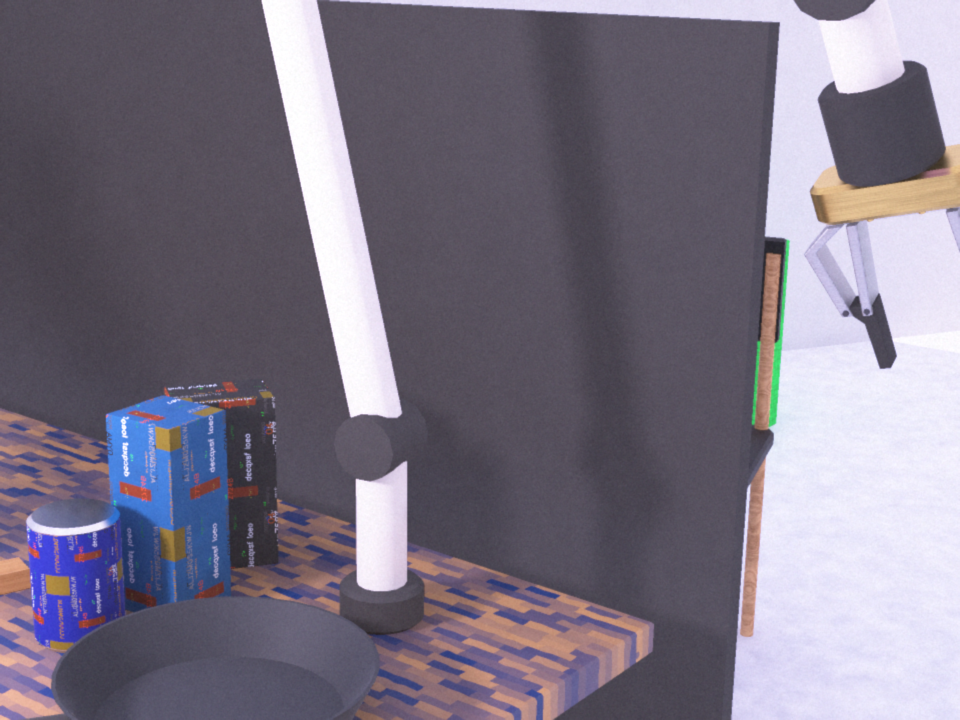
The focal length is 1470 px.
The box located at (170, 500) has a depth from the camera of 1.22 metres.
The can located at (74, 570) has a depth from the camera of 1.18 metres.
The spot at (709, 284) has a depth from the camera of 1.31 metres.
